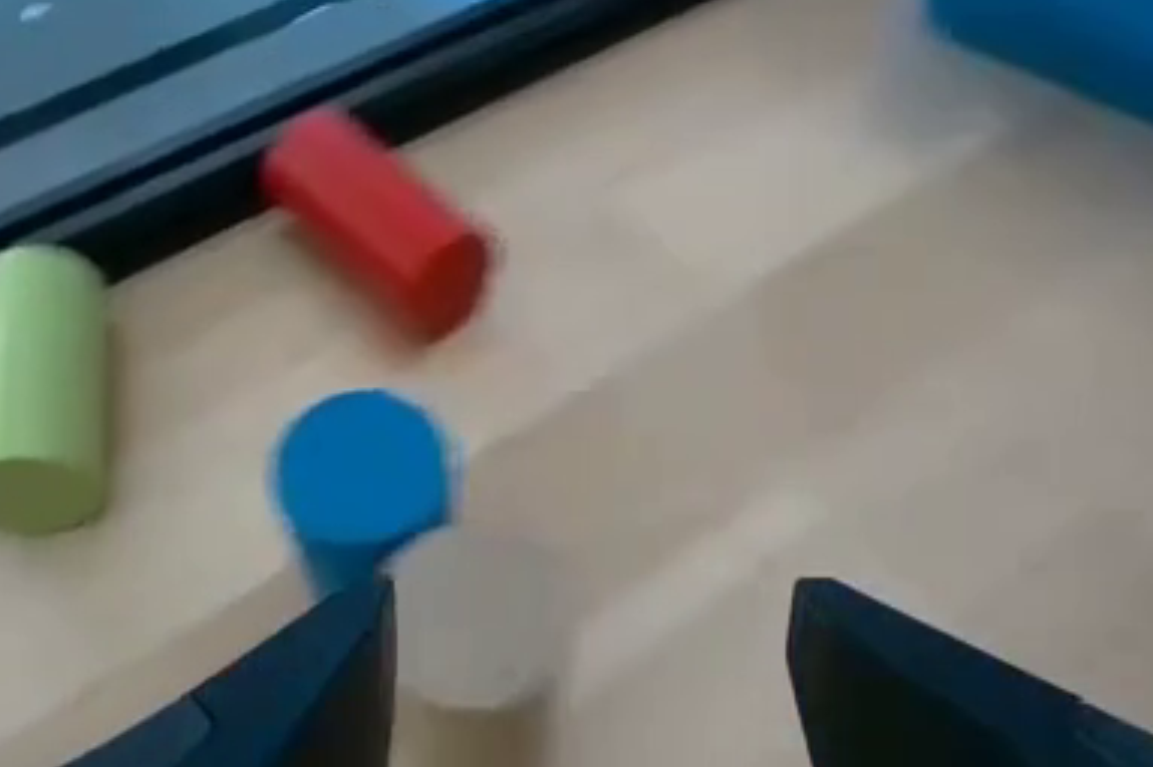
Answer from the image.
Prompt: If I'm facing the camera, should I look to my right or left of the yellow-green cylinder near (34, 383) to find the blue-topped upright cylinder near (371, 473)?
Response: left

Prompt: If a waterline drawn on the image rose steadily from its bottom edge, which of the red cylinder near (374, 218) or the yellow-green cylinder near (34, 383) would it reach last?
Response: the red cylinder

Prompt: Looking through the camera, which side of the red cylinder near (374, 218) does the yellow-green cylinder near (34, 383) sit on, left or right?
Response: left

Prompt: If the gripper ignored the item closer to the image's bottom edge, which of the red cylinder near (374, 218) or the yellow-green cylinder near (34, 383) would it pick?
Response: the red cylinder

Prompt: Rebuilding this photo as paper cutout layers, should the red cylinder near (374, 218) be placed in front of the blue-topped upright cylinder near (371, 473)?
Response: no

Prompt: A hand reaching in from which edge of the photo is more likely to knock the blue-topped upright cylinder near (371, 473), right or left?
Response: left

